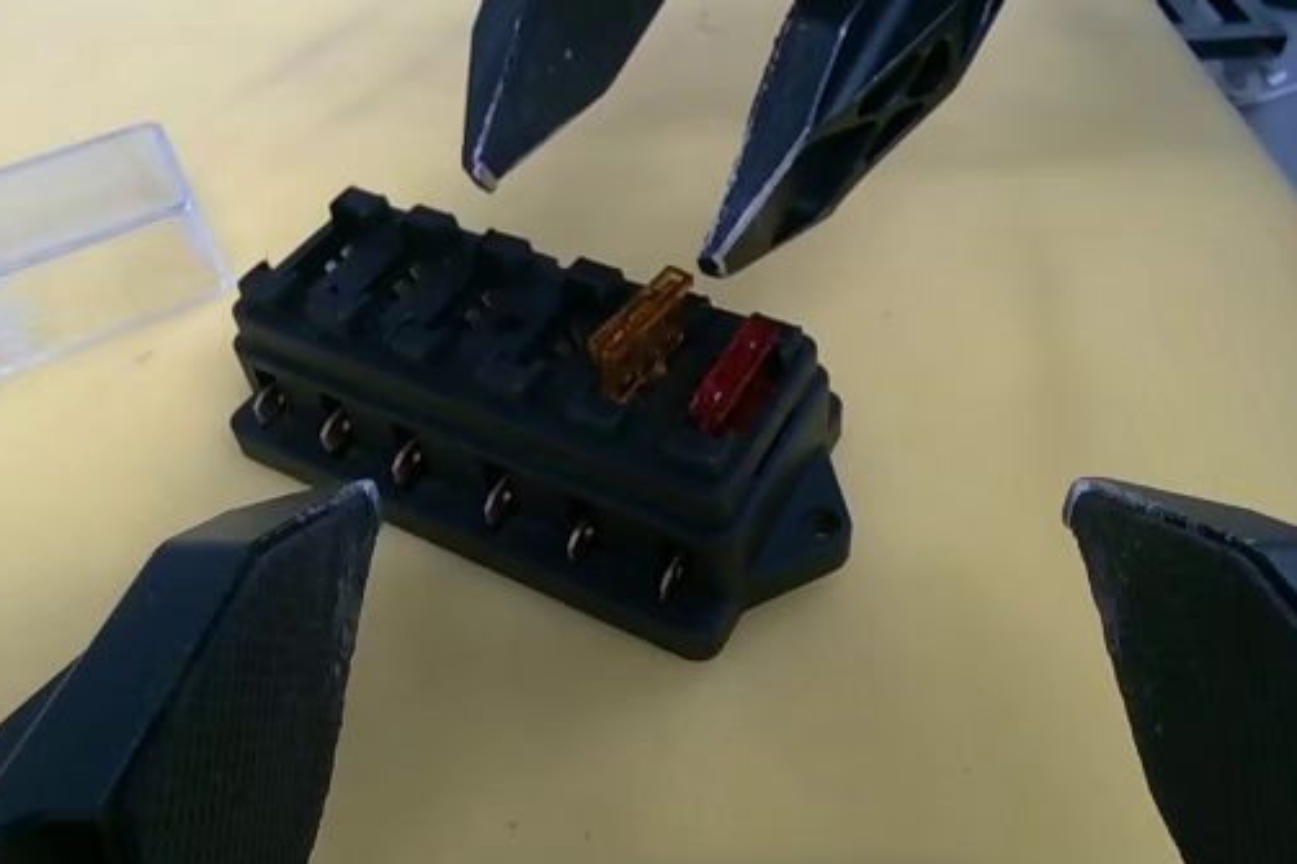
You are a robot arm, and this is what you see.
Query: In a smallest-to-largest lineup, would putting the small orange fuse at x=630, y=349 before the black fuse box at x=416, y=349 be a mistake?
Result: no
Query: Which half, top or bottom, does the black fuse box at x=416, y=349 occupy after the frame is given a three-quarter turn clockwise?
Result: bottom
Query: To move the black fuse box at x=416, y=349 off the picture by the shortest route, should it be slid left or right?
Result: left
